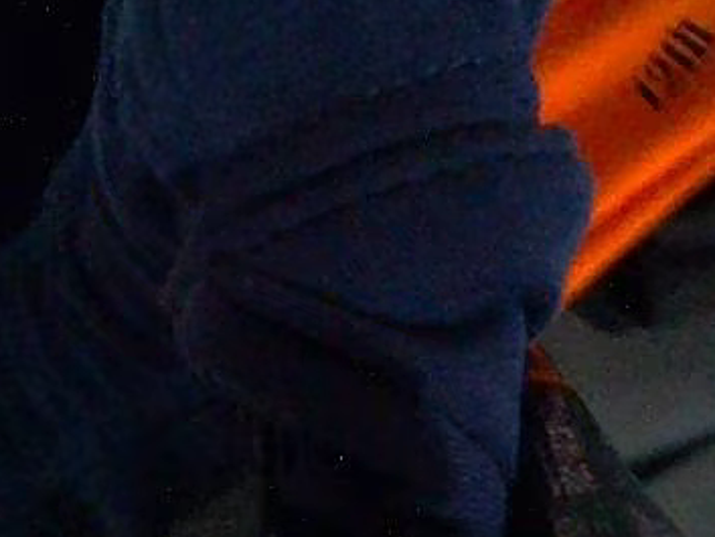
How far into the scene is pixel (501, 25), counting from the camera? Roughly is fine.

7 centimeters

Quick one: depth of pixel (367, 365)? Roughly is fine.

7 centimeters

Give an estimate of the distance between pixel (529, 138) and pixel (312, 535). Roughly is fine.

4 centimeters

Distance, pixel (219, 92) to pixel (367, 365)? Roughly is fine.

3 centimeters

Checking: how far is pixel (312, 535) from my camera right now? Roughly is fine.

6 centimeters

Could you estimate how far pixel (223, 25) is from the camera? Roughly is fine.

7 centimeters

What's the distance from my viewpoint to pixel (491, 185)? Roughly is fine.

7 centimeters

Looking at this photo, what's the depth of pixel (219, 92)? Roughly is fine.

7 centimeters

